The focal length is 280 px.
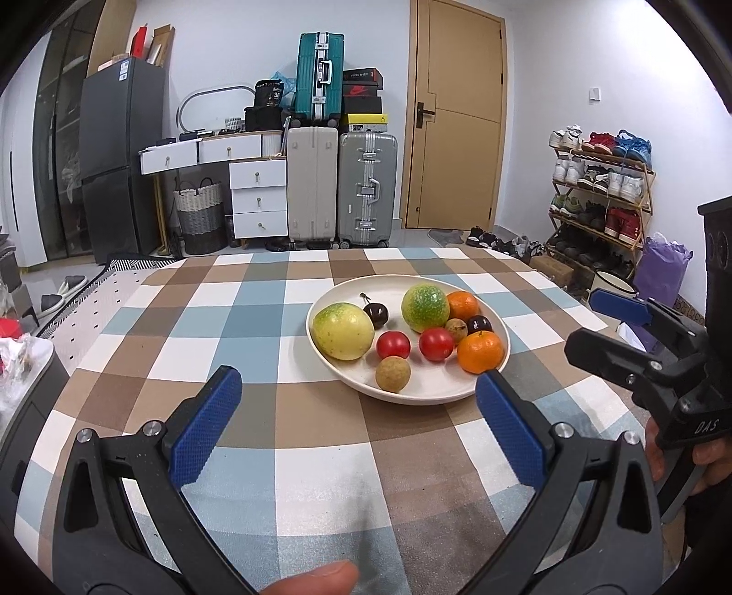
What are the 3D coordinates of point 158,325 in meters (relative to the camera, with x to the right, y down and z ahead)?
(-0.233, 0.046, 0.266)

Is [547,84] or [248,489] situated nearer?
[248,489]

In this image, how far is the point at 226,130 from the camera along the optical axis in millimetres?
1411

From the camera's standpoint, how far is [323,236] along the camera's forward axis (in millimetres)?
1717

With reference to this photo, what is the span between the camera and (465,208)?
7.509ft

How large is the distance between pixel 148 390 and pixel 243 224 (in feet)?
5.179

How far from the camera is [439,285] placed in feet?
1.102

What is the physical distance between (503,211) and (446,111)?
103.9cm

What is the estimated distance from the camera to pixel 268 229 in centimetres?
164.6

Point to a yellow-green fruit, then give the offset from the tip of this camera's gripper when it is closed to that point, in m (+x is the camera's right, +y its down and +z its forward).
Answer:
(341,332), offset (-0.013, 0.002, 0.089)

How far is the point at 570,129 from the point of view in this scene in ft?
3.635

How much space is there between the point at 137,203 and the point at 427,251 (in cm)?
186.1

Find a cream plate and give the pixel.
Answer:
[411,397]

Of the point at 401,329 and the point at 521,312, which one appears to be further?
the point at 521,312

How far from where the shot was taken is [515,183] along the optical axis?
204.3 cm

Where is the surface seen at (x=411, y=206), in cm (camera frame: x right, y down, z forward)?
(43.2, -65.1, 221.9)

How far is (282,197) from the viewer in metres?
1.567

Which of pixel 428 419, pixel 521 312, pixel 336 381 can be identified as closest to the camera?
pixel 428 419

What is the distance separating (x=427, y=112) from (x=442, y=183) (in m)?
0.612

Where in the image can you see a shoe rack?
(599, 192)
